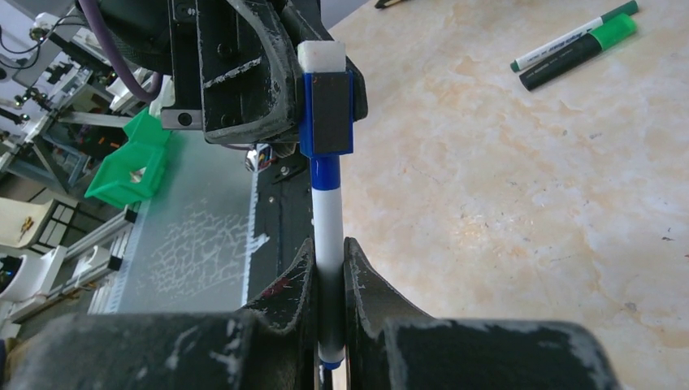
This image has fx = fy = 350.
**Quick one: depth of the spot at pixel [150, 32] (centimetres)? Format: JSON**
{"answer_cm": 20.6}

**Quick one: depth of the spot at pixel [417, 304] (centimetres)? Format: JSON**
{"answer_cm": 34.2}

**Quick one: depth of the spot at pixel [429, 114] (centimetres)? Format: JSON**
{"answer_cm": 45.1}

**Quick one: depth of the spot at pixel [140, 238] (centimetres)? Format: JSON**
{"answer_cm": 74.8}

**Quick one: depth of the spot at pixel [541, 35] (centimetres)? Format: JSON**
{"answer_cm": 40.9}

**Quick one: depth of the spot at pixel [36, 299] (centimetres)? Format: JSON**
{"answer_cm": 81.4}

